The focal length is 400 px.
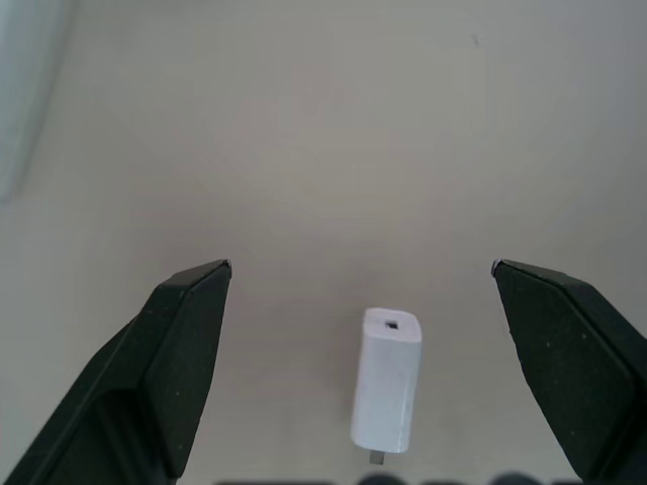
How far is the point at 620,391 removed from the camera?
0.061 meters

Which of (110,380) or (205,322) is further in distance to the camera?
(205,322)

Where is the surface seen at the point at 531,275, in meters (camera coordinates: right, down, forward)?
(0.045, 0.007, 0.086)

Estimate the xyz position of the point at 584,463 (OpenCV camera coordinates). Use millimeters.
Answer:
(46, 38, 69)

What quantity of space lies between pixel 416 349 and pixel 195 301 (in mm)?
89

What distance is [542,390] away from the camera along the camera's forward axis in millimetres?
82

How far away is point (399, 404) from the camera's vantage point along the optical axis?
143 millimetres

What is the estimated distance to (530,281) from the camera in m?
0.085

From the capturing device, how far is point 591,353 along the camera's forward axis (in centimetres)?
6.6

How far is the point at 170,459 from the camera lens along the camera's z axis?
0.216ft

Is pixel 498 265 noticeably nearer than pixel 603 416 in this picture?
No

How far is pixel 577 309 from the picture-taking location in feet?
0.228

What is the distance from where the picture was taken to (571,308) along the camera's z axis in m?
0.070

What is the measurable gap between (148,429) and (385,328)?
9.6cm

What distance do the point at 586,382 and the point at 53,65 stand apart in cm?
24.2

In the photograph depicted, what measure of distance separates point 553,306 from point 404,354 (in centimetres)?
7.2

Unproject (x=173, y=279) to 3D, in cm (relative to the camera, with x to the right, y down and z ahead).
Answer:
(-3.1, 0.7, 8.1)

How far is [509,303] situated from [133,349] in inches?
3.25

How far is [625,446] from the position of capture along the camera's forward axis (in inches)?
2.46

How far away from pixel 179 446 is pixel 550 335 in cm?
7.2

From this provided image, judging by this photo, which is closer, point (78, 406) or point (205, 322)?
point (78, 406)
